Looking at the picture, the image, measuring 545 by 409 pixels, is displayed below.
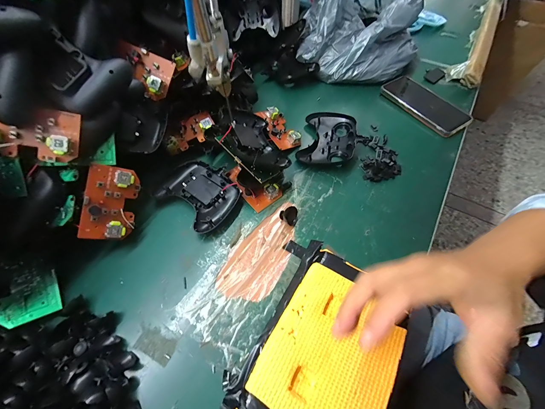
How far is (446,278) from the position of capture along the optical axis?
160 millimetres

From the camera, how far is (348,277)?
290 millimetres

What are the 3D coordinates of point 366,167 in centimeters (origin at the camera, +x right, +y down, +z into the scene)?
(15.3, -5.9, 40.1)

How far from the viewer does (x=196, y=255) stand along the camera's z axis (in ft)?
1.068

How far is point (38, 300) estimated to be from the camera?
0.942 ft

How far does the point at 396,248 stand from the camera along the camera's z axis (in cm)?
32.5

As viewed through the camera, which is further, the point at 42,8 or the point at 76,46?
the point at 76,46

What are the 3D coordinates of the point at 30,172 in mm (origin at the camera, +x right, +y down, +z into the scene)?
(-275, -37, 279)

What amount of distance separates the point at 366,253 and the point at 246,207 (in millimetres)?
178

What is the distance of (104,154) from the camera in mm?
309

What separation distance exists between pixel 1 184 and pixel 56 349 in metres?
0.187

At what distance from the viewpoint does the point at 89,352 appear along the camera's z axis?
0.847ft

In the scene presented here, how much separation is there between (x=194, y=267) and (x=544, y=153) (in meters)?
2.139

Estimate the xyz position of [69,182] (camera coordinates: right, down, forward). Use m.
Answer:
(-0.248, -0.027, 0.300)

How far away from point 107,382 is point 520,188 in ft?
6.284

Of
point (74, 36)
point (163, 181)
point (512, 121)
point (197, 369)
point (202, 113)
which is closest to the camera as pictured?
point (197, 369)

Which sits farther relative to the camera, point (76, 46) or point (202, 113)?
point (202, 113)

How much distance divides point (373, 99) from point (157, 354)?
0.565m

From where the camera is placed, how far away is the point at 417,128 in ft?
1.534

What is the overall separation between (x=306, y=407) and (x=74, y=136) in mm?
372

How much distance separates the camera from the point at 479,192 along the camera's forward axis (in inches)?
52.82

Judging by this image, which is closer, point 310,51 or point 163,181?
point 310,51

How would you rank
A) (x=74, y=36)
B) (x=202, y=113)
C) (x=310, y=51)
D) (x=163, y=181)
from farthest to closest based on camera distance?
(x=163, y=181)
(x=310, y=51)
(x=202, y=113)
(x=74, y=36)
